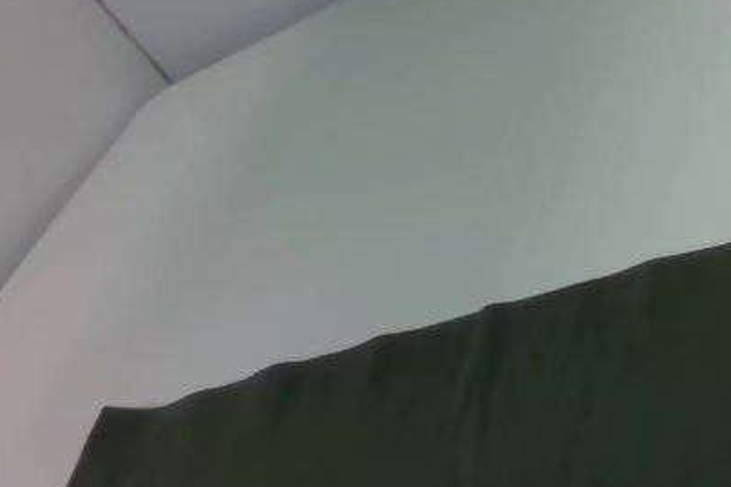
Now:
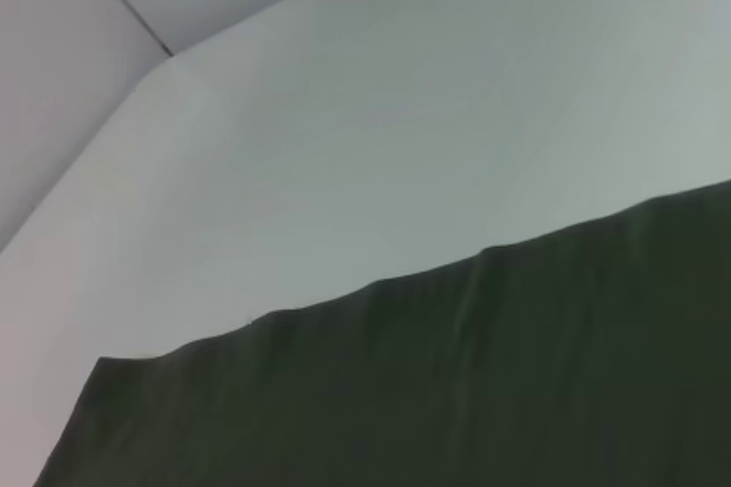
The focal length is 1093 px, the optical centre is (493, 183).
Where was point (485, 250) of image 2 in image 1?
[486, 308]
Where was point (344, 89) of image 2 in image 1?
[343, 127]
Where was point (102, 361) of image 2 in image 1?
[105, 410]
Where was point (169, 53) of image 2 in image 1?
[167, 81]
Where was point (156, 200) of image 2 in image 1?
[156, 237]
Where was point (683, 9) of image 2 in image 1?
[681, 57]
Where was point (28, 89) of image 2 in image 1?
[26, 121]
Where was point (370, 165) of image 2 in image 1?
[370, 210]
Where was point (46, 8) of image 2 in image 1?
[43, 39]
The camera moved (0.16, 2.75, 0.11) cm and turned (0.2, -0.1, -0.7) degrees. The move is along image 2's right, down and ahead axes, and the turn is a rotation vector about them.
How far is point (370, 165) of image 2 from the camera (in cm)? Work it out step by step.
Match in image 1: (370, 210)
Lens distortion: small
Corrected for the turn = (370, 210) rotated by (-0.2, 0.1, 0.7) degrees = (372, 212)
Shift in y = 212 - 165 = 47 px
Pixels from centre = 212 - 183 = 29 px
Depth = (focal length × move down - pixels from centre × move ahead) / shift = (1093 × 2.75 - 29 × 0.11) / 47 = (3005.75 - 3.19) / 47 = 3002.56 / 47 = 63.9 cm
